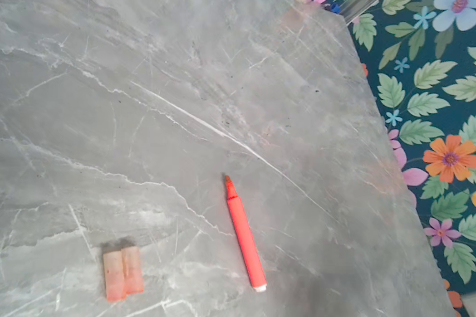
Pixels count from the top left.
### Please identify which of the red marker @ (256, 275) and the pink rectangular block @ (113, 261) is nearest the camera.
The pink rectangular block

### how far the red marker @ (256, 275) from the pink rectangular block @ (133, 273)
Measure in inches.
About 5.4 inches

